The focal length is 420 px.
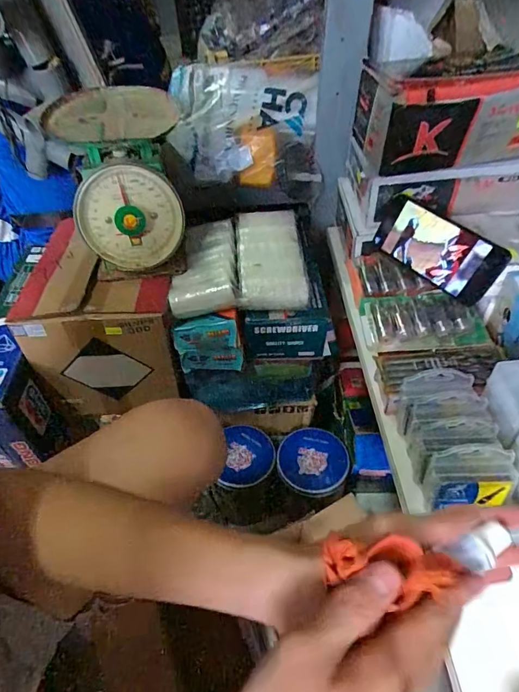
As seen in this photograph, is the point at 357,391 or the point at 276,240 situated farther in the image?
the point at 357,391

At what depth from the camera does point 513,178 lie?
0.574m

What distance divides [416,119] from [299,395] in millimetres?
409

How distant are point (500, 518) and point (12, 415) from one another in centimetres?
59.9

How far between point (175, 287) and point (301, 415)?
0.315 meters

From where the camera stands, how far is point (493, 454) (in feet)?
1.279

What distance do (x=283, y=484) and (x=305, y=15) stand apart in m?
0.903

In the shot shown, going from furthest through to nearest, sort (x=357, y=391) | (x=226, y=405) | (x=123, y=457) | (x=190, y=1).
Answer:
(x=190, y=1)
(x=357, y=391)
(x=226, y=405)
(x=123, y=457)

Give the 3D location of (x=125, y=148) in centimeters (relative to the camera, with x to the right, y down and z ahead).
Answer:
(-17.3, -25.2, 53.2)

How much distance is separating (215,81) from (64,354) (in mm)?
527

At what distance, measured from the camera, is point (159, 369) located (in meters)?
0.615

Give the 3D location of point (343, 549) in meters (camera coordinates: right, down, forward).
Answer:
(0.047, 0.114, 0.233)

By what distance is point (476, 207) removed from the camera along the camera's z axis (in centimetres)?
59.6

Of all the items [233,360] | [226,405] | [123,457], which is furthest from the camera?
[226,405]

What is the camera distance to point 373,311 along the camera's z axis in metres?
0.551

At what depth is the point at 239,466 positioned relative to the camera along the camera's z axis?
683 mm

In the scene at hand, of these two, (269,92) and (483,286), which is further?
(269,92)

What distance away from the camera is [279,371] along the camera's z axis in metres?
0.652

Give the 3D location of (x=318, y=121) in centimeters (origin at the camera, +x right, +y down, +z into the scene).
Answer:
(9.6, -36.9, 70.7)

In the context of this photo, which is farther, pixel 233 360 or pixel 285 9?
pixel 285 9

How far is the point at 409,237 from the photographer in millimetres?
574

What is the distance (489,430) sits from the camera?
0.409 metres

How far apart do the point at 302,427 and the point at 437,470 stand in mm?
361
